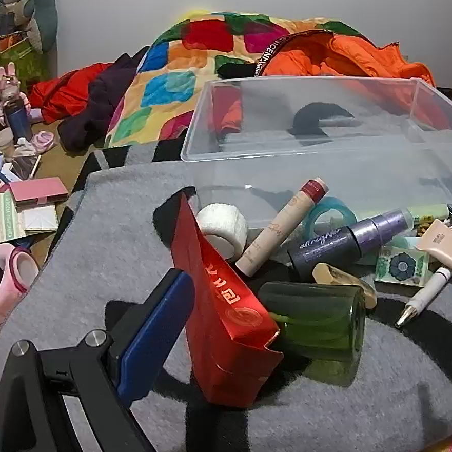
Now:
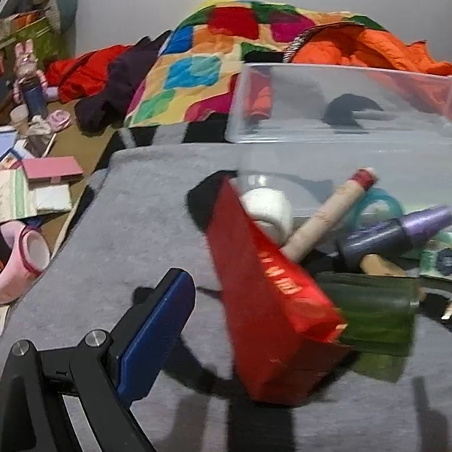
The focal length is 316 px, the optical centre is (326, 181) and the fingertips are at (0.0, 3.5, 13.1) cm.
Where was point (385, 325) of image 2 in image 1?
[331, 332]
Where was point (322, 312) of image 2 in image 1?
[259, 321]
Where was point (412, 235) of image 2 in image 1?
[362, 243]
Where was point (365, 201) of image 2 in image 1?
[317, 211]
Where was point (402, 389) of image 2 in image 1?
[354, 393]
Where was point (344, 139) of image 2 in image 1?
[302, 150]
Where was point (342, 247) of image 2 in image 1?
[294, 257]
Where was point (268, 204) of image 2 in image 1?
[221, 219]
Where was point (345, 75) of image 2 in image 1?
[312, 84]
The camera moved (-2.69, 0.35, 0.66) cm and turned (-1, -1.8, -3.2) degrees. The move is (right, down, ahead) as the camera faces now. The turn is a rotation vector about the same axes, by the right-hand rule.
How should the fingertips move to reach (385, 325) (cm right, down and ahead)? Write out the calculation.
In image 1: (331, 332)
Lens distortion: too large to triangulate
Estimated depth ≈ 13.0 cm
Right of the camera ≈ 2.7 cm
Down from the camera ≈ 6.5 cm
Offset = (right, down, depth) − fingertips = (2.7, 6.5, 13.0) − (0.0, 3.5, 13.1) = (2.7, 3.0, -0.1) cm
Between the fingers? no
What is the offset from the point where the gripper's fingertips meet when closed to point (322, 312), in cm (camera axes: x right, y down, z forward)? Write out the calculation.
In image 1: (259, 321)
Lens distortion: too large to triangulate
Estimated depth ≈ 11.9 cm
Right of the camera ≈ -0.1 cm
Down from the camera ≈ 5.3 cm
Offset = (right, down, depth) − fingertips = (-0.1, 5.3, 11.9) − (0.0, 3.5, 13.1) = (-0.1, 1.8, -1.2) cm
Between the fingers? maybe
